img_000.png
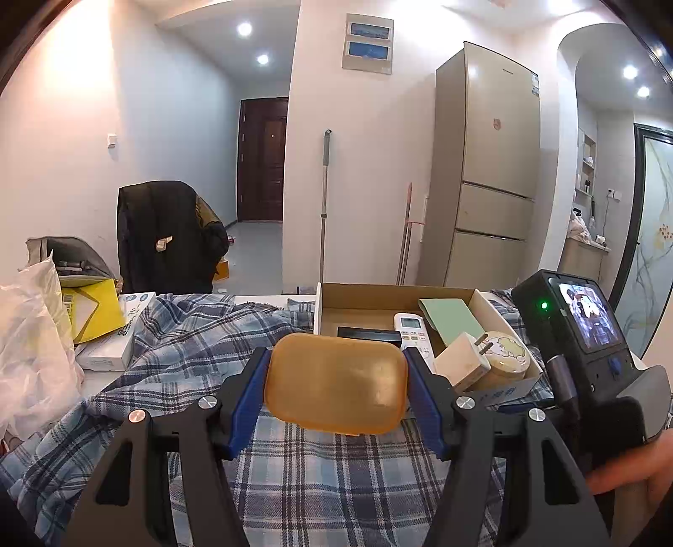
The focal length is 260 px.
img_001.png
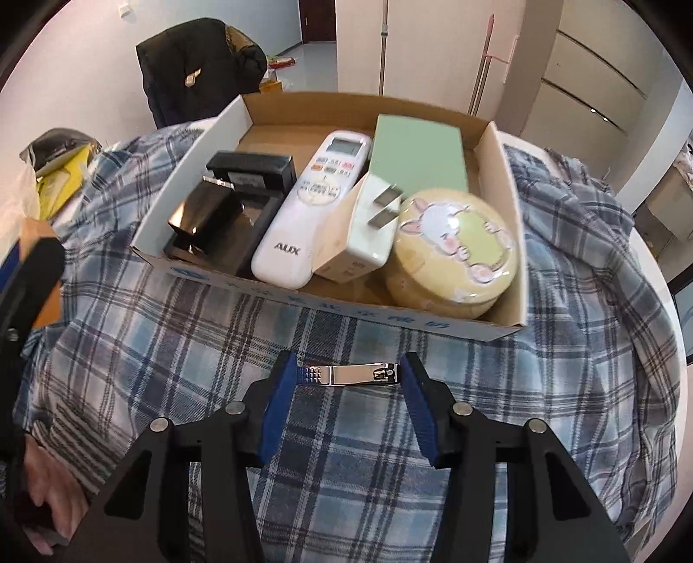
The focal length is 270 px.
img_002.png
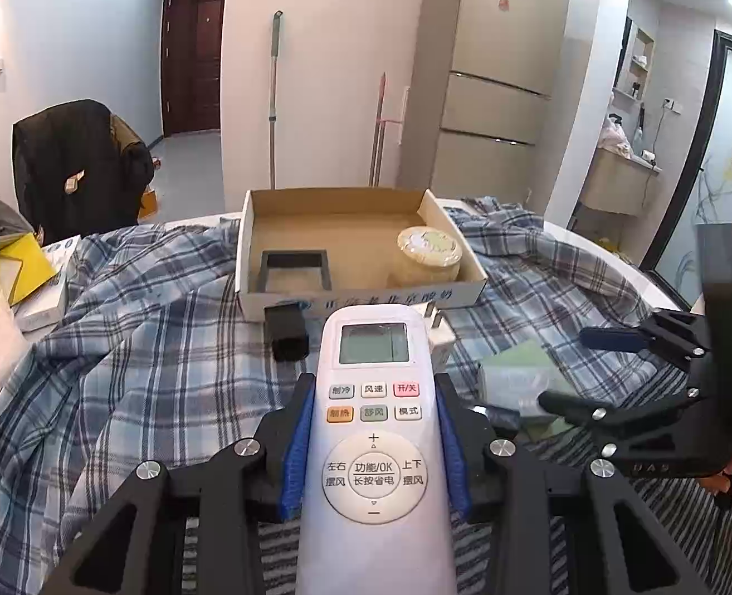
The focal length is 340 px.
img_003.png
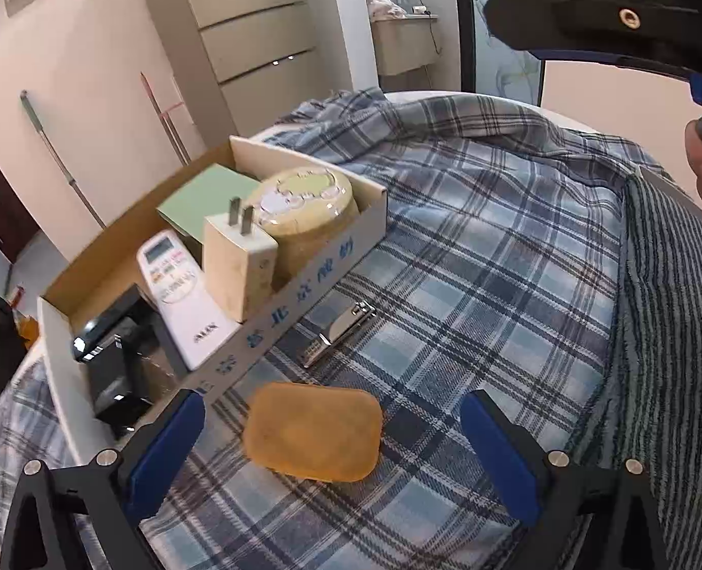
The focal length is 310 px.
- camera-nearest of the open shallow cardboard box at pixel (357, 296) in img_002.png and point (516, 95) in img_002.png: The open shallow cardboard box at pixel (357, 296) in img_002.png
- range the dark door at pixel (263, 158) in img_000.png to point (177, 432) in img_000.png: 171.6 in
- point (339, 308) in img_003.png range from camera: 7.2 in
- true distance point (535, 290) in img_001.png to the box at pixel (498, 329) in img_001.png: 2.9 in
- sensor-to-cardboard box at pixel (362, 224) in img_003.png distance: 7.2 in
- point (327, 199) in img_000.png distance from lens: 62.1 in
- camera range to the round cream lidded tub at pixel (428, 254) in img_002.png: 12.9 in
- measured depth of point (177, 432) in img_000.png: 2.2 in
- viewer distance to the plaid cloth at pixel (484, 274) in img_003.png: 7.3 in
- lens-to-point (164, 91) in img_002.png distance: 120.0 in
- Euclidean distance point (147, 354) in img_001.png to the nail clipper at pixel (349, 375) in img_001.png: 5.6 in
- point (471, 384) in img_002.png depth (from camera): 10.8 in
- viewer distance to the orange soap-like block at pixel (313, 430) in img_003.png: 4.8 in
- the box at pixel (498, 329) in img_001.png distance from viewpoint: 4.6 in
